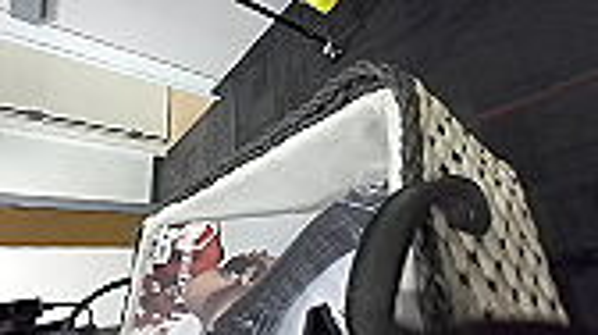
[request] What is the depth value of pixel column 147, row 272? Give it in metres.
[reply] 0.348
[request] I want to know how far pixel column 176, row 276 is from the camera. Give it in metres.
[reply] 0.349
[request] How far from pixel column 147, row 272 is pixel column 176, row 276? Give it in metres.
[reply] 0.032
